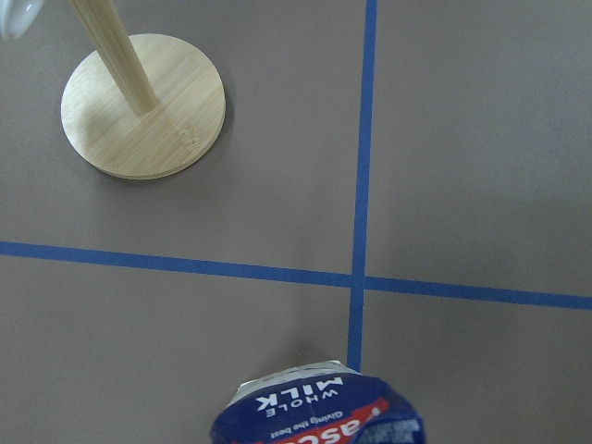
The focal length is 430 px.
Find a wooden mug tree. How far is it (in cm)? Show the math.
Location: (144, 104)
Endpoints: (66, 85), (224, 97)
Span in the image = sqrt((224 - 66)^2 + (97 - 85)^2) = 158 px
Physical span: about 12.7 cm
Depth = focal length * physical span / span in the image = 430 * 12.7 / 158 = 34.6 cm
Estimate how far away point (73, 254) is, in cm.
32.1
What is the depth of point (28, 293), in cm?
31.2
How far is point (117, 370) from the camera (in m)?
0.30
